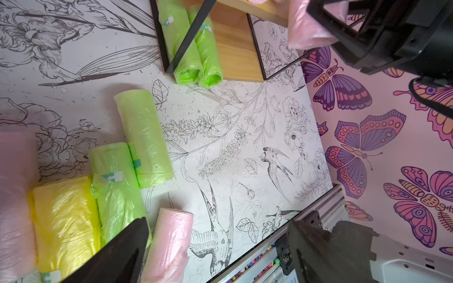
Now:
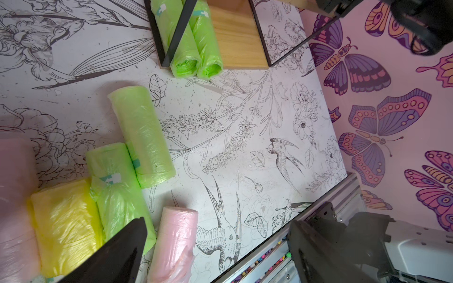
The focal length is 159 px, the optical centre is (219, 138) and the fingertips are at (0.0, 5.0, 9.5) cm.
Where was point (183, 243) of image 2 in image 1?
[178, 243]
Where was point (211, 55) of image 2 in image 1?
[212, 66]
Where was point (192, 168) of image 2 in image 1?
[189, 171]
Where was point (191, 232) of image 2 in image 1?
[186, 233]
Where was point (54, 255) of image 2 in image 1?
[53, 250]
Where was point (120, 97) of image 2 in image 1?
[126, 99]
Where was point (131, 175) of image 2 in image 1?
[132, 174]
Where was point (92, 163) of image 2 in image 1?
[95, 160]
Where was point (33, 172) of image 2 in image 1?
[36, 167]
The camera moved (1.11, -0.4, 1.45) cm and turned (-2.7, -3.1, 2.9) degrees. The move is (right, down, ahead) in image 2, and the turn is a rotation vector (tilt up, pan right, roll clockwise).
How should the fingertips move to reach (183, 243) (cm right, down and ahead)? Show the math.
In image 1: (178, 243)
Lens distortion: small
Without the rotation = (178, 243) rotated by (2.7, 3.1, -2.9) degrees = (193, 233)
Parallax in x = 193 - 183 = 10 px
Pixels from centre = 193 - 219 = -26 px
Depth = (focal length * move right - pixels from centre * move ahead) / parallax = (159 * 1.11 - (-26) * 1.45) / 10 = (176.49 - (-37.7)) / 10 = 214.19 / 10 = 21.4 cm
Right of the camera ~ -4.8 cm
Down from the camera ~ 13.2 cm
From the fingertips = (right, down, depth) - fingertips = (-4.8, 13.2, 21.4) - (0.0, 5.0, 9.5) = (-4.8, 8.2, 11.9) cm
Is that point where the fingertips would close? no
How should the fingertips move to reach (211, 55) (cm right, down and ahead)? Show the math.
In image 1: (212, 66)
Lens distortion: small
Without the rotation = (212, 66) rotated by (2.7, 3.1, -2.9) degrees = (217, 57)
Parallax in x = 217 - 211 = 6 px, too small to triangulate
Estimated depth ~ 27.4 cm
Right of the camera ~ -1.4 cm
Down from the camera ~ -13.5 cm
From the fingertips = (right, down, depth) - fingertips = (-1.4, -13.5, 27.4) - (0.0, 5.0, 9.5) = (-1.4, -18.5, 17.9) cm
Is that point where the fingertips would close? no
